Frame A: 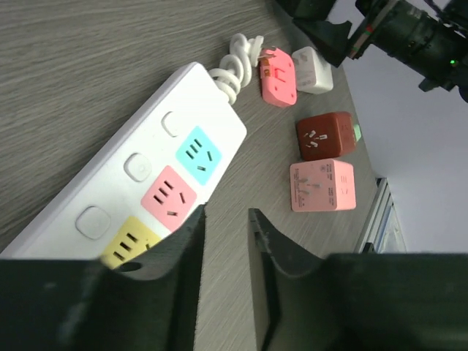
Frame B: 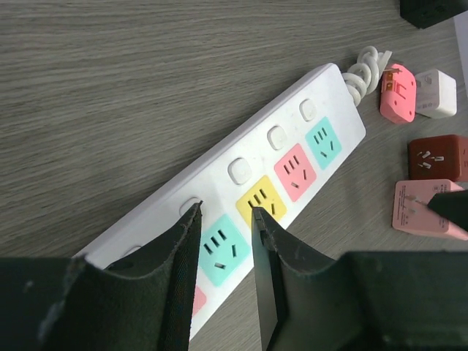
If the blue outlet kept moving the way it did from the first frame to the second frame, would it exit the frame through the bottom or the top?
the bottom

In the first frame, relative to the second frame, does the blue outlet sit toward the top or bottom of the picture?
top

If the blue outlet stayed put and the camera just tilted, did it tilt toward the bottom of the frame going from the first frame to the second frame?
no

